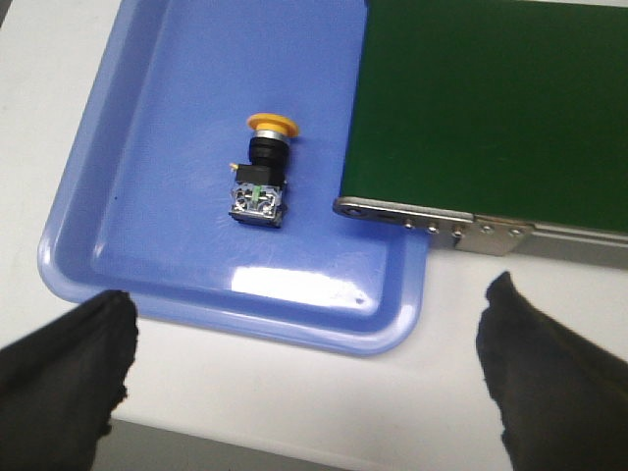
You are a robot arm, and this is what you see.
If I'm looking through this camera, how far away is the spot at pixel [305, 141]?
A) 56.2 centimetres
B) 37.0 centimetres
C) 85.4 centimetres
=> B) 37.0 centimetres
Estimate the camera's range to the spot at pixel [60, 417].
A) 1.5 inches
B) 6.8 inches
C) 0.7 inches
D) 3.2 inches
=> D) 3.2 inches
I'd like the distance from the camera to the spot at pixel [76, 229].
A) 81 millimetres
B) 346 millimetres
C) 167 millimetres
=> B) 346 millimetres
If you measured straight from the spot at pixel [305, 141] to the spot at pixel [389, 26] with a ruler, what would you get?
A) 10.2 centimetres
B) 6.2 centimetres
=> A) 10.2 centimetres
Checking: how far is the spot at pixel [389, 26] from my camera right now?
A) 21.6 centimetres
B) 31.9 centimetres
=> B) 31.9 centimetres
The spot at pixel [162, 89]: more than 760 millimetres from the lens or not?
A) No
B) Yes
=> A) No
